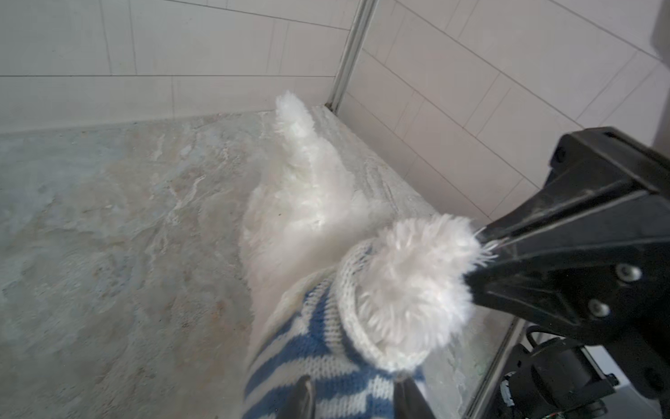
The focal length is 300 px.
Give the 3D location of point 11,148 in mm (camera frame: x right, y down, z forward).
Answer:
(-466, -83, 468)

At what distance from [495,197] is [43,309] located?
2.616 feet

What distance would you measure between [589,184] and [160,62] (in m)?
0.670

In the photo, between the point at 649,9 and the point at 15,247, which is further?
the point at 649,9

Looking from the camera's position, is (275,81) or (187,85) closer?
(187,85)

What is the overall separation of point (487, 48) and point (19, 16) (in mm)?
777

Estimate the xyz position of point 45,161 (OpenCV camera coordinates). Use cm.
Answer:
(-42.3, -6.6, 47.1)

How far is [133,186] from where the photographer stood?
0.493 metres

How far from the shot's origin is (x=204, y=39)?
0.602 metres

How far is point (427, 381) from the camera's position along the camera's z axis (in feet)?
1.416

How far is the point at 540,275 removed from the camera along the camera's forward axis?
134 mm

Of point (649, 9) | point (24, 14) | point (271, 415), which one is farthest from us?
point (649, 9)

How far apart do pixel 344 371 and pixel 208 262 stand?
0.388 meters

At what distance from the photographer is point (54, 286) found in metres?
0.364

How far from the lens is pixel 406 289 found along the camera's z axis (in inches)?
4.13

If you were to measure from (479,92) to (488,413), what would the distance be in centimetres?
58.8

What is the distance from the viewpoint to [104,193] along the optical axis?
1.530 feet

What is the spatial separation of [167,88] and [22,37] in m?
0.197

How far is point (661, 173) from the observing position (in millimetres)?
113

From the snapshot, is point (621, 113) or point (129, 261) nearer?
point (129, 261)

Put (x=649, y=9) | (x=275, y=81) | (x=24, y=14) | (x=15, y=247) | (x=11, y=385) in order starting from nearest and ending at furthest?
(x=11, y=385), (x=15, y=247), (x=24, y=14), (x=649, y=9), (x=275, y=81)

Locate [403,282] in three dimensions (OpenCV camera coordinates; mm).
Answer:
(25, 25, 106)

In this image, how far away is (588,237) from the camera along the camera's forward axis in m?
0.102
